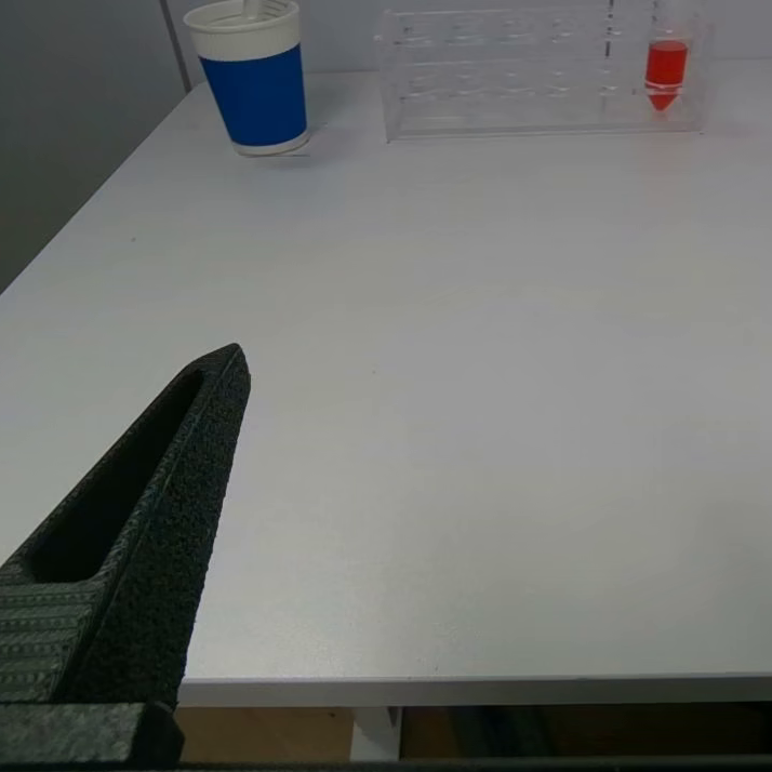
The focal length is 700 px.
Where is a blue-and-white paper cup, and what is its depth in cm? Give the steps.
Pixel: (250, 50)
Opposite edges: (208, 80), (302, 73)
Size in pixels = √((302 − 208)² + (80 − 73)²) = 94 px
True size ≈ 6.5 cm
Distance = focal length × true size / size in pixels = 700 × 6.5 / 94 = 48.4 cm
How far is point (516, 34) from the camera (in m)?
0.60
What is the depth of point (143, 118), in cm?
78.6
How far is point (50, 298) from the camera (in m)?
0.39
